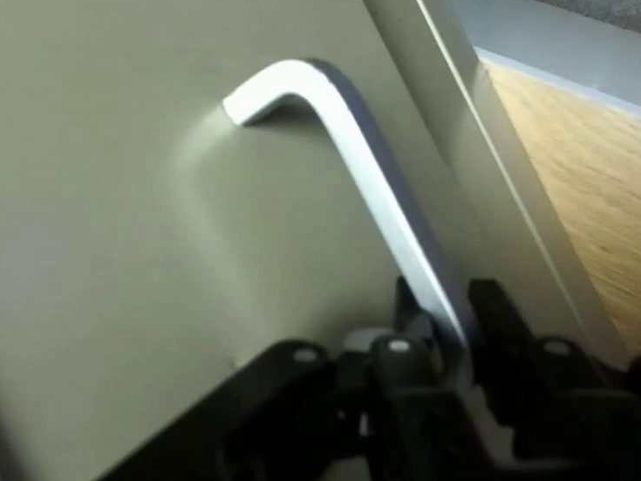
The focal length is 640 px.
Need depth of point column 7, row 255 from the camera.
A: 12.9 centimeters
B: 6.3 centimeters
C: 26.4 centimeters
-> A
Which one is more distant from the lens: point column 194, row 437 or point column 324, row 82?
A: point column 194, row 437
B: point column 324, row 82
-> B
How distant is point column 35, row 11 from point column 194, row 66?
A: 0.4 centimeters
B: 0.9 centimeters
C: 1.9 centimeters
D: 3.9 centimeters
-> D
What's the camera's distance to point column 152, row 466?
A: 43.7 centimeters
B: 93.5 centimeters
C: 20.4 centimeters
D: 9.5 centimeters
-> D
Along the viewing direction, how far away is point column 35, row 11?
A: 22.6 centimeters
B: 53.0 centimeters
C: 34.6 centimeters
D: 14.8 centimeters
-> D
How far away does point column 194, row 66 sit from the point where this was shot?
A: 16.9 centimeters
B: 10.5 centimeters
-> A
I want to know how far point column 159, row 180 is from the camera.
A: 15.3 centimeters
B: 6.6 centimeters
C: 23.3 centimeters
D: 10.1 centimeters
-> A
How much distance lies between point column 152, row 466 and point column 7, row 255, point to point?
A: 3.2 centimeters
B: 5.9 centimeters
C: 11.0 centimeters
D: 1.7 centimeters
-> B
